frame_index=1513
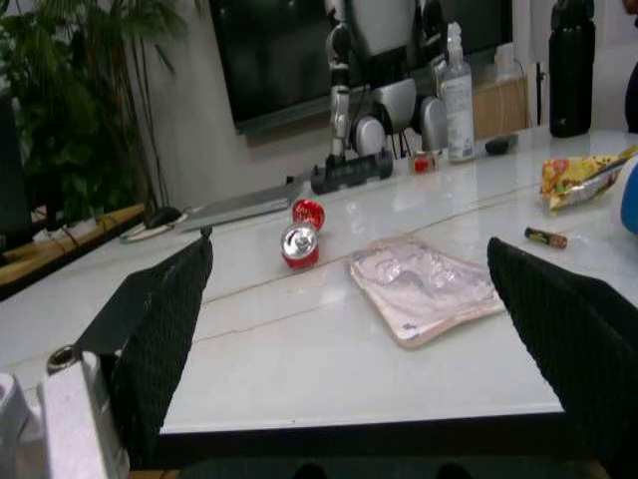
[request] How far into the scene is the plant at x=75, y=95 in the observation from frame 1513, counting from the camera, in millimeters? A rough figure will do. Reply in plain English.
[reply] 2043 mm or so.
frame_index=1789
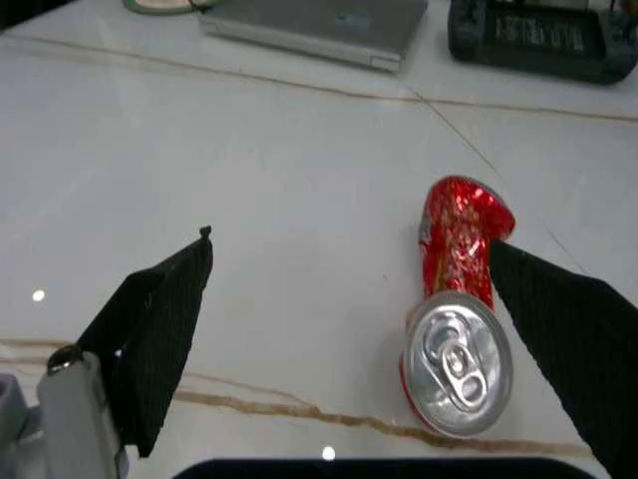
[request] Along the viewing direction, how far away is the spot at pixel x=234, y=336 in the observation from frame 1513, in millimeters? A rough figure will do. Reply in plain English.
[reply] It's roughly 350 mm from the lens.
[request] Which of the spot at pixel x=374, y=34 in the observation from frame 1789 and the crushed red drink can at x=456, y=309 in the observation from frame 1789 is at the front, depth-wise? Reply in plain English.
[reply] The crushed red drink can at x=456, y=309 in the observation from frame 1789 is closer.
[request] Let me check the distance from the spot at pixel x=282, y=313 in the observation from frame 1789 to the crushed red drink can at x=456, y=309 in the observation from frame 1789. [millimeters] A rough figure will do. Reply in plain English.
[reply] Around 103 mm, point to point.
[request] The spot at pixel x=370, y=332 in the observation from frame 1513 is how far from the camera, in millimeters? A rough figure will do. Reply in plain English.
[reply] Roughly 299 mm from the viewpoint.
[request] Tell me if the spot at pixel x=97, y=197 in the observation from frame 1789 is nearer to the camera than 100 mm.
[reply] no
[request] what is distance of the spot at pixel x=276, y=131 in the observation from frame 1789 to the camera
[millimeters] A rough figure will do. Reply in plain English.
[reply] I'd estimate 323 mm.
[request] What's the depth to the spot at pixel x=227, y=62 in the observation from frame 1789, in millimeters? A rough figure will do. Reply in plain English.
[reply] 413 mm, roughly.
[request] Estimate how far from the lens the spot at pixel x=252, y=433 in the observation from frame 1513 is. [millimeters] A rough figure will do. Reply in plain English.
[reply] Looks like 242 mm.
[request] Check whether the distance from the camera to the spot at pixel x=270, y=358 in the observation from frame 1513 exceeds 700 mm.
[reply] no
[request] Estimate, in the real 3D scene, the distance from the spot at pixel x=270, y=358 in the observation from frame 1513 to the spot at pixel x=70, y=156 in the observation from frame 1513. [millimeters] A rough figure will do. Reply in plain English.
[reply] The distance is about 2623 mm.
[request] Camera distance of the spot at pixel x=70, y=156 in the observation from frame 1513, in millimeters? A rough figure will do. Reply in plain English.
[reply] It's about 2237 mm away.
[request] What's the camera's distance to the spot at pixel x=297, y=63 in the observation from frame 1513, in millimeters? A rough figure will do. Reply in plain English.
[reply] Around 2323 mm.
